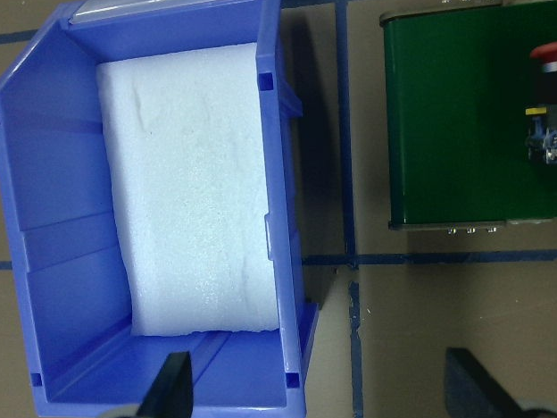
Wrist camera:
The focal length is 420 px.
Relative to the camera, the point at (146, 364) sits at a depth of 35.6 cm.
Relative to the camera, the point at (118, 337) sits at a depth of 39.3 cm.
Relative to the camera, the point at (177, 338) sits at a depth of 39.7 cm.
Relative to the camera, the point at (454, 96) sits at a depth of 29.3 cm.
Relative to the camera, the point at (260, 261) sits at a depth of 37.6 cm.
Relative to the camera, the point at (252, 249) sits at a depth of 37.5 cm.
